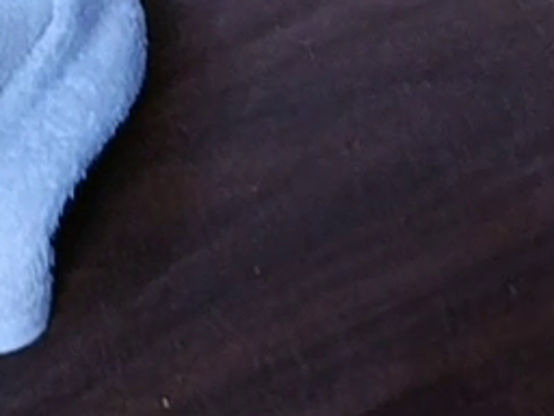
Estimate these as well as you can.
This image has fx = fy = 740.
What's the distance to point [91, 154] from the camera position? 0.170 meters
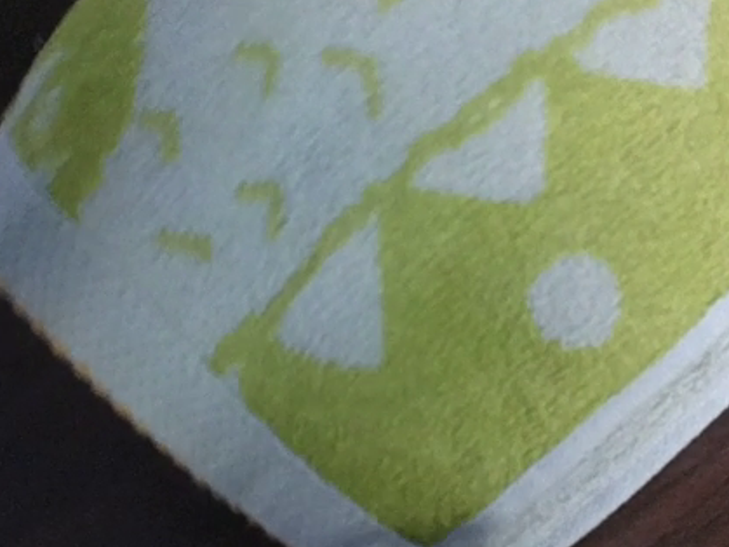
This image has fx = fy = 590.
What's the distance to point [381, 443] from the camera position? 0.098 meters
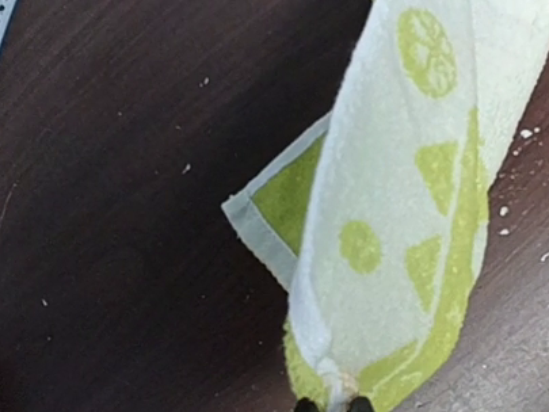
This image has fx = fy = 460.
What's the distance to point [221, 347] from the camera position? 0.220 meters
